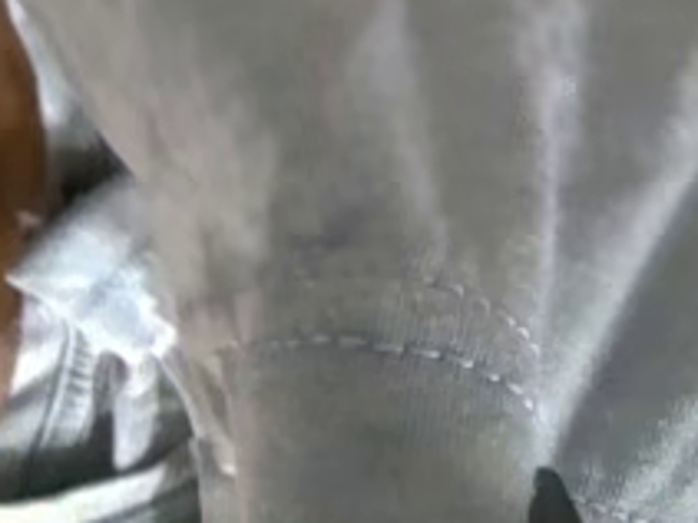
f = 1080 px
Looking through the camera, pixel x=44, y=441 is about 11.4 in away.
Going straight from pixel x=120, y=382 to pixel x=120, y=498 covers 1.2 in.
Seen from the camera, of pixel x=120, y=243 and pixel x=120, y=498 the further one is pixel x=120, y=498.
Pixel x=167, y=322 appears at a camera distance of 10.2 in.
